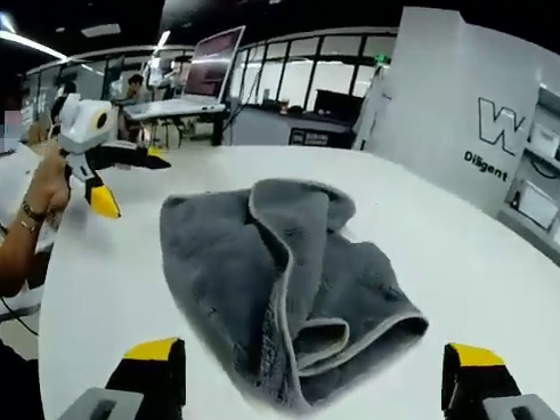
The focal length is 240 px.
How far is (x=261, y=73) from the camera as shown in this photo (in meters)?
5.35

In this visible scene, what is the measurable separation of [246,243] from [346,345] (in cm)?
13.1

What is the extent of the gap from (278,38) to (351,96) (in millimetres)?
2913

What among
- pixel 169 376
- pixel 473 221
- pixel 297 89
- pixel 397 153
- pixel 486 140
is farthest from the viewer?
pixel 297 89

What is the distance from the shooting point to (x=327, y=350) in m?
0.15

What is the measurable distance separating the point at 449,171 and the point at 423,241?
2.37 m

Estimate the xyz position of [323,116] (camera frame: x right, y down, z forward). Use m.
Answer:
(0.518, -1.187, 2.862)

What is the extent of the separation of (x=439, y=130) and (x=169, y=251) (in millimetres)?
2767

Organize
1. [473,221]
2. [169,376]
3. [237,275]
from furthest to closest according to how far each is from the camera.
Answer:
[473,221] > [237,275] > [169,376]

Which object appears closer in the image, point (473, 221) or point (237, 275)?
point (237, 275)

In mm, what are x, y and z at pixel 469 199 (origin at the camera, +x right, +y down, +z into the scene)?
(1981, -173, 1979)

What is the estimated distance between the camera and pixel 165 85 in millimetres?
3296

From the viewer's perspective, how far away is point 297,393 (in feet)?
0.41

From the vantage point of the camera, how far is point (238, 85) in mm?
6101

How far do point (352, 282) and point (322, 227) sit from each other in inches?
2.86

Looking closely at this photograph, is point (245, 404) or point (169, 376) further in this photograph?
point (245, 404)

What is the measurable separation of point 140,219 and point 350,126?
274.1 cm

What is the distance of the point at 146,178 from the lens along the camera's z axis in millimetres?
450

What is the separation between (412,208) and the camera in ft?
1.77

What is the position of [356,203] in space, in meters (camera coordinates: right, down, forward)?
(0.159, -0.015, 0.488)

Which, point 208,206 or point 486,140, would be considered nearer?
point 208,206

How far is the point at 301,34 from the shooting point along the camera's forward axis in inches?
158.04

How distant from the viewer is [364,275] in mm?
236
